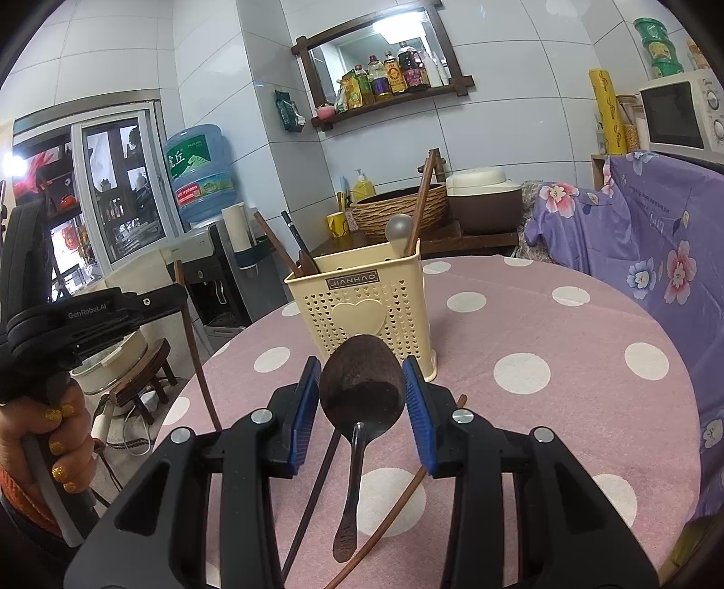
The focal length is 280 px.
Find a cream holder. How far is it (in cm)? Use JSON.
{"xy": [362, 313], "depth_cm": 28.5}
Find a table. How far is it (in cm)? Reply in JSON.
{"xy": [566, 363], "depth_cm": 25.4}
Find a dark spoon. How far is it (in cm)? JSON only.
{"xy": [360, 390], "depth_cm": 10.3}
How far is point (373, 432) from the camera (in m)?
0.104
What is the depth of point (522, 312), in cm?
37.3
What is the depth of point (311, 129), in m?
1.177
